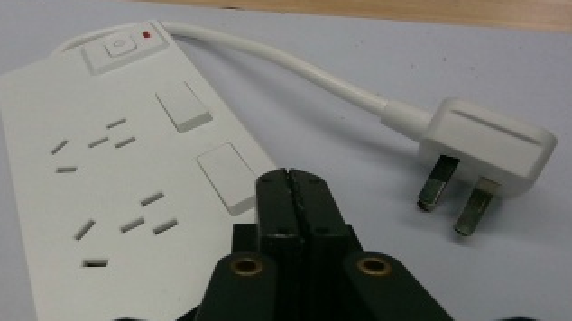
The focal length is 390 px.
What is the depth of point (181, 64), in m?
0.177
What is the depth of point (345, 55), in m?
0.209
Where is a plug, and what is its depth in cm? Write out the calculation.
Pixel: (484, 146)
Edges: (423, 136), (520, 192)
Span in the image = sqrt((520 - 423)^2 + (192 - 136)^2) = 112 px
Physical span: about 3.4 cm
Distance = focal length * physical span / span in the image = 390 * 3.4 / 112 = 11.8 cm
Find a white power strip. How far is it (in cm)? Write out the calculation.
Pixel: (138, 161)
Edges: (22, 229), (251, 138)
Span in the image = sqrt((251 - 22)^2 + (229 - 138)^2) = 246 px
Physical span: about 8.3 cm
Distance = focal length * physical span / span in the image = 390 * 8.3 / 246 = 13.2 cm
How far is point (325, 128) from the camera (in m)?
0.176
